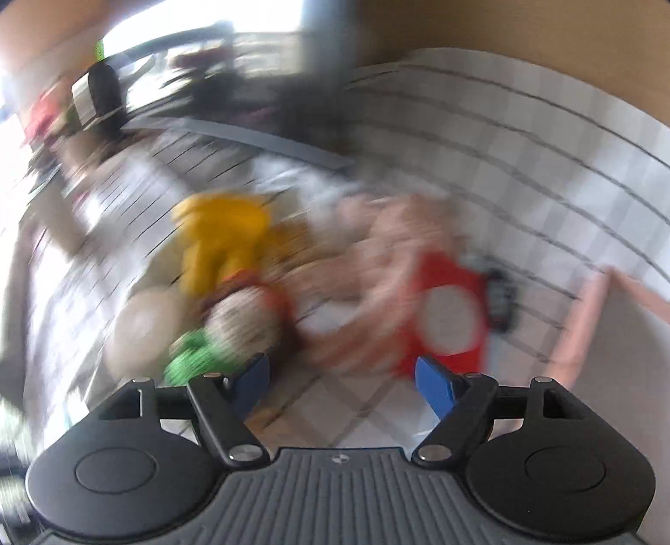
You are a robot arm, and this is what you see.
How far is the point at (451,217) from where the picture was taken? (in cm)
25.6 centimeters
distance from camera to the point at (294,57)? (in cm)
23.8 centimeters
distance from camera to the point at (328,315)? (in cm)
26.6 centimeters
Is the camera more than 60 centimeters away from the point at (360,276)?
no
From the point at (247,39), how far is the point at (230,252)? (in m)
0.230 meters
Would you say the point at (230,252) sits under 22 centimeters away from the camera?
no
